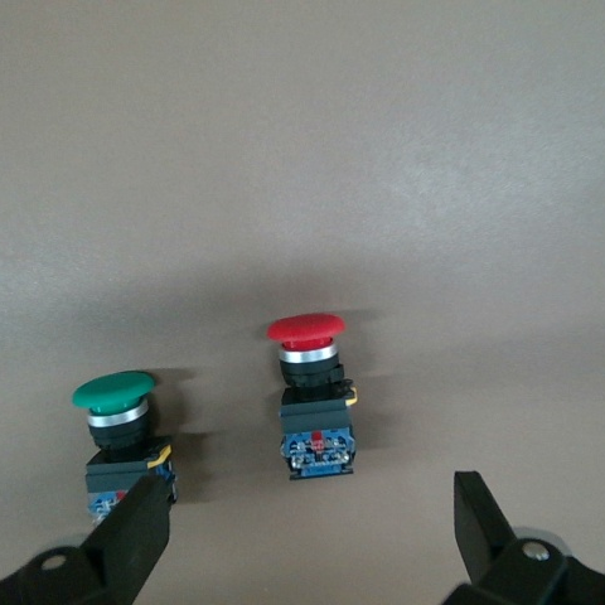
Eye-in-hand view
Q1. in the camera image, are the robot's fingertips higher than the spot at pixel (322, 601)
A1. yes

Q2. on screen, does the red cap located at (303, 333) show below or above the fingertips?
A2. above

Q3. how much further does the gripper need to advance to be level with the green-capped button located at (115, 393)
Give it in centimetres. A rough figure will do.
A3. roughly 7 centimetres

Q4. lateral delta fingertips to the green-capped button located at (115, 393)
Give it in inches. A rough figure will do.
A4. 4 inches left

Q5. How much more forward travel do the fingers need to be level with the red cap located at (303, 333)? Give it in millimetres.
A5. roughly 71 millimetres

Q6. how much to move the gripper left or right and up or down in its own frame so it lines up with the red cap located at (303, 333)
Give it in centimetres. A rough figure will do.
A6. 1 centimetre left, 4 centimetres up

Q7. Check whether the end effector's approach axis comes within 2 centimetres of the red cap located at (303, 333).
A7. no

